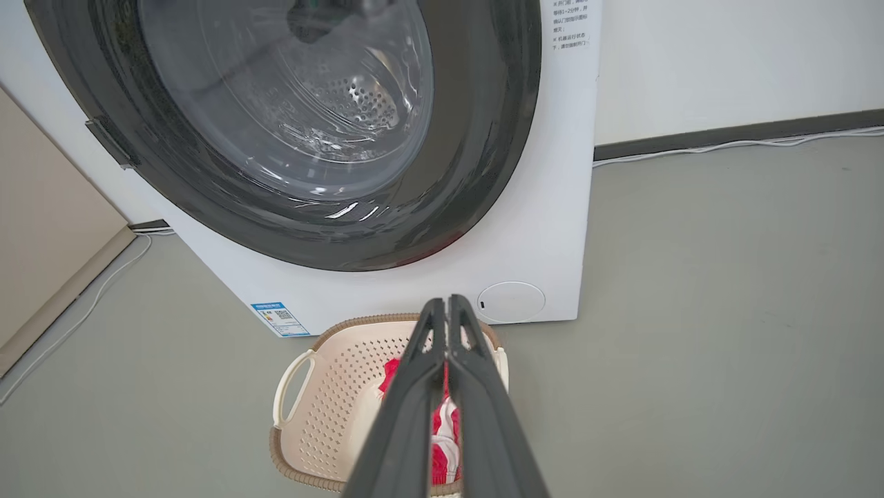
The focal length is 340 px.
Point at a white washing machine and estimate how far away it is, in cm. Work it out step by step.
Location: (348, 137)
Edge pixels: (127, 168), (591, 168)
Size in pixels = 591 - 127 = 464 px
Physical size ~ 58.3 cm
Depth = focal length * physical size / size in pixels = 340 * 58.3 / 464 = 42.7 cm
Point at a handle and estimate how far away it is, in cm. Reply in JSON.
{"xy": [308, 355], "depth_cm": 55.3}
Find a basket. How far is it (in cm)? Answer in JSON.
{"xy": [318, 436], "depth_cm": 53.4}
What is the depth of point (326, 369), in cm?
58.2
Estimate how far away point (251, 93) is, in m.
0.418
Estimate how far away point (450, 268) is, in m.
0.551
